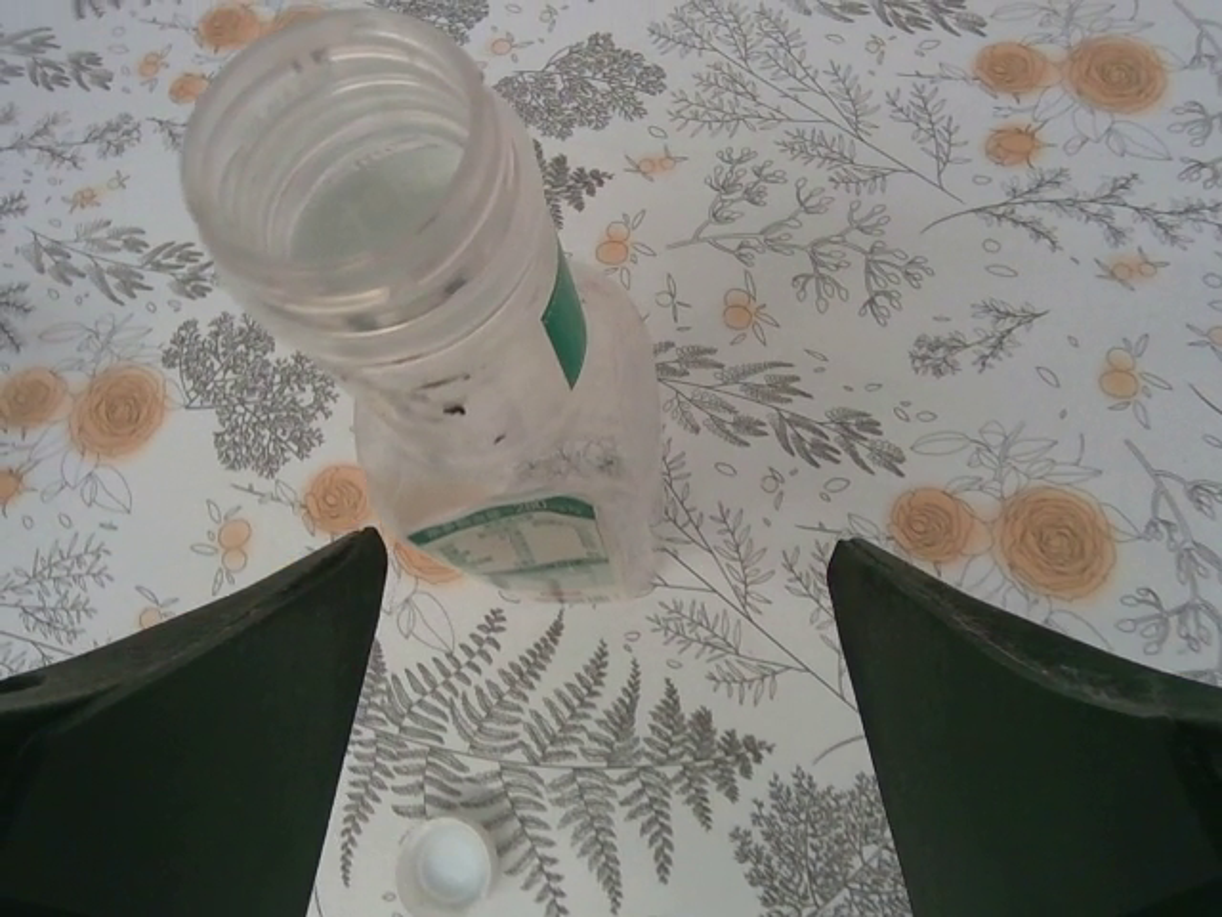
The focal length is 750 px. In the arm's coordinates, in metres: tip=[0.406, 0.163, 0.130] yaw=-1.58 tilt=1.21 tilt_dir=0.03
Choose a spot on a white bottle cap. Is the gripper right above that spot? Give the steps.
White bottle cap: at (447, 858)
Where the gripper would land: (646, 622)
Error right in the image ≈ -0.064 m
Error up in the image ≈ -0.075 m
Image right, in the arm's axes = (cos(yaw), sin(yaw)) = (cos(-1.58), sin(-1.58)) = (-0.009, -1.000)
Image up, in the arm's axes = (-sin(yaw), cos(yaw)) = (1.000, -0.009)
Move = error right × image right + error up × image up = -0.064 × (-0.009, -1.000) + (-0.075) × (1.000, -0.009) = (-0.074, 0.065) m
Goal = tip + move = (0.406, 0.163) + (-0.074, 0.065) = (0.332, 0.228) m
Distance to move = √((-0.074)² + 0.065²) = 0.098 m
Lined up (within 0.02 m)? 0.098 ≥ 0.02, so no
